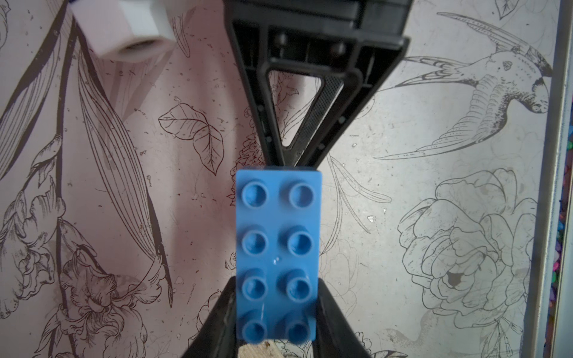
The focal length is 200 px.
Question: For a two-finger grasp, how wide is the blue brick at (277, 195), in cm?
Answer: about 3.2 centimeters

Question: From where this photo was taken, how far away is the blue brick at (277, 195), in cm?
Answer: about 7.6 centimeters

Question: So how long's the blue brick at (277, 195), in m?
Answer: about 0.063 meters

